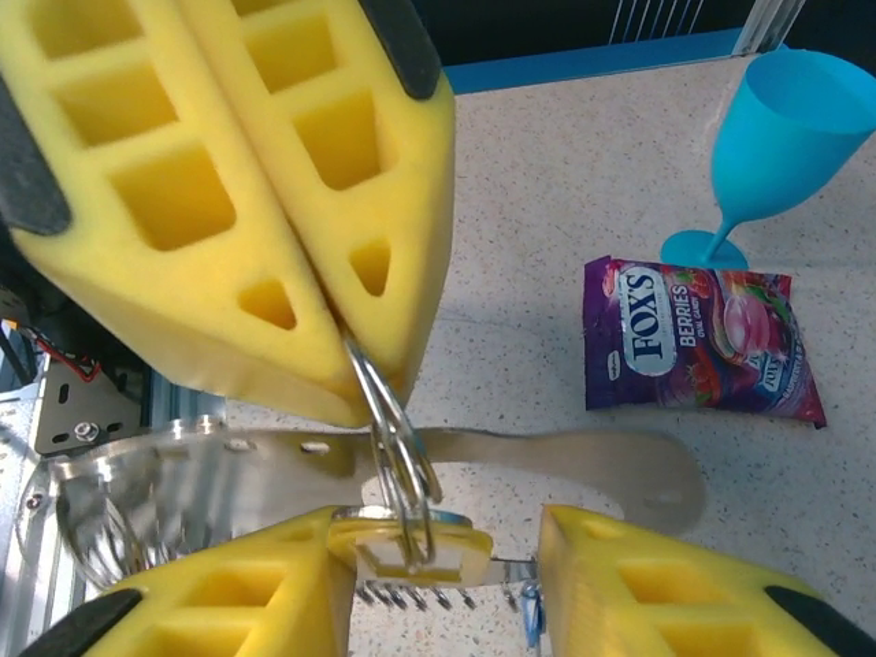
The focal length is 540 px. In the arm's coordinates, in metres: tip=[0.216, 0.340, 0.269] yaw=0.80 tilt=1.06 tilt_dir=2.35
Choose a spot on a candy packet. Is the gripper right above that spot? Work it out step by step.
Candy packet: pixel (676, 336)
Spot straight below the gripper: (448, 532)
Offset right in the picture: about 0.175 m
Offset up in the picture: about 0.193 m
Picture right, in the arm's axes = (cos(yaw), sin(yaw)) = (cos(0.80), sin(0.80)) = (0.697, 0.717)
Picture up, in the arm's axes = (-sin(yaw), cos(yaw)) = (-0.717, 0.697)
Move = offset right * picture right + offset up * picture up = 0.175 * (0.697, 0.717) + 0.193 * (-0.717, 0.697) = (-0.016, 0.260) m
New position = tip + move = (0.216, 0.340) + (-0.016, 0.260) = (0.200, 0.600) m
Distance to move = sqrt((-0.016)^2 + 0.260^2) = 0.260 m
Lined up (within 0.02 m)? 0.260 >= 0.02, so no
